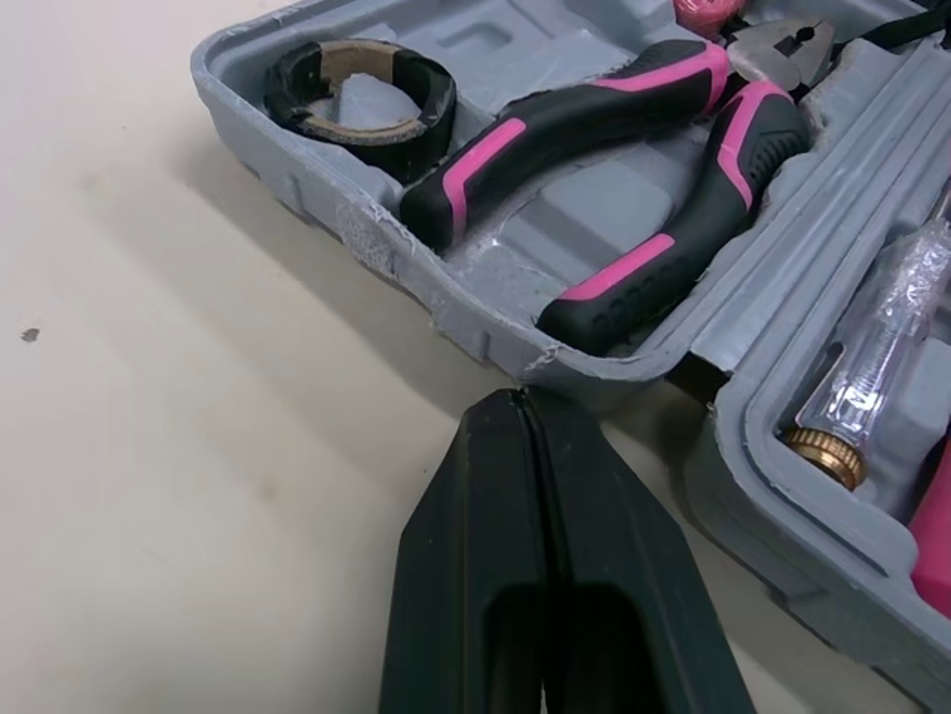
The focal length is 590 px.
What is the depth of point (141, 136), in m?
0.144
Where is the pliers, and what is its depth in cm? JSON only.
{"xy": [770, 63], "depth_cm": 15.9}
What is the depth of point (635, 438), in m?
0.111
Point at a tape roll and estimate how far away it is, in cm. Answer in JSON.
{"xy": [308, 75], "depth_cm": 14.0}
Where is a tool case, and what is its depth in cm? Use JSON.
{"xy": [745, 342], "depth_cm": 10.1}
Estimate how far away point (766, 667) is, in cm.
8.9
